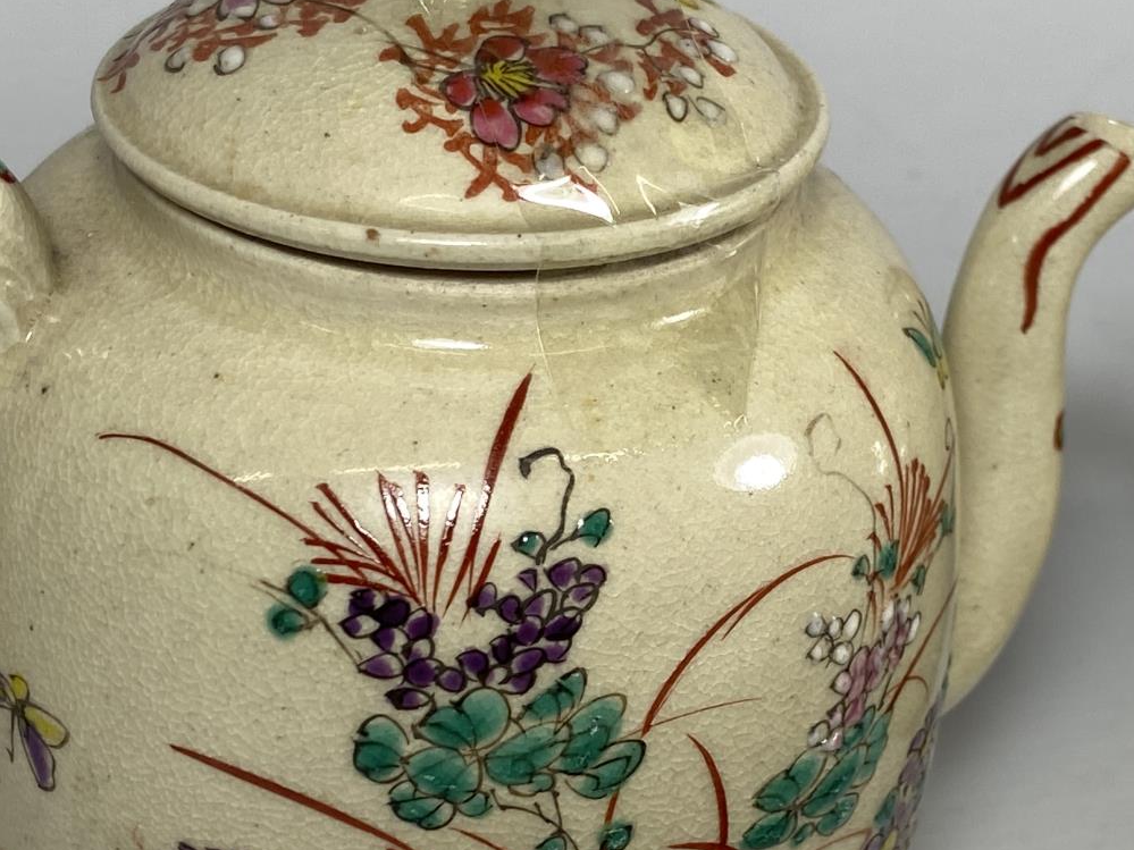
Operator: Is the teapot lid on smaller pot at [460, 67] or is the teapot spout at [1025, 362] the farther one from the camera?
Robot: the teapot spout
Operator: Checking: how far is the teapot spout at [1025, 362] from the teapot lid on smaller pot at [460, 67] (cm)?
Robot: about 10.4 cm
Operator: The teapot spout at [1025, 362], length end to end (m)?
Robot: about 0.081 m
